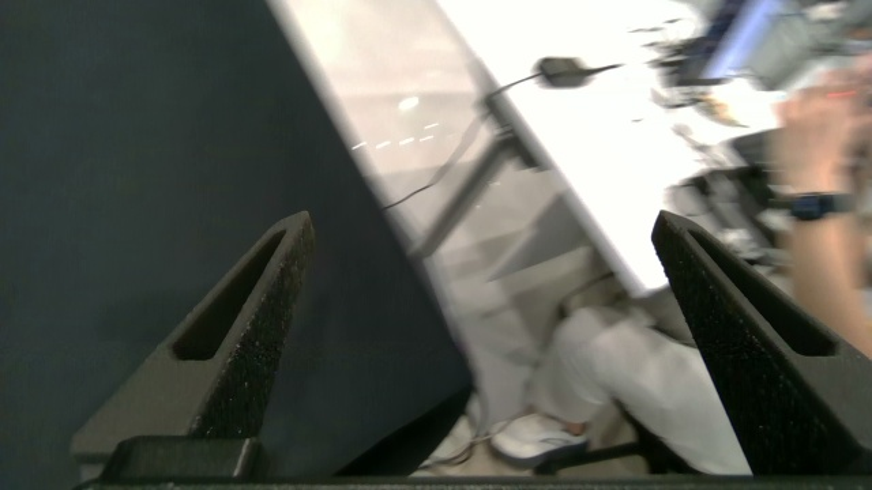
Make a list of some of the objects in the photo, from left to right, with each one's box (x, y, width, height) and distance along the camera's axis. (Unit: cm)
1. white desk: [437, 0, 323, 297], 68.1 cm
2. black power adapter: [537, 57, 84, 31], 69.9 cm
3. computer monitor: [676, 0, 107, 86], 78.0 cm
4. black wristwatch: [777, 193, 77, 29], 49.2 cm

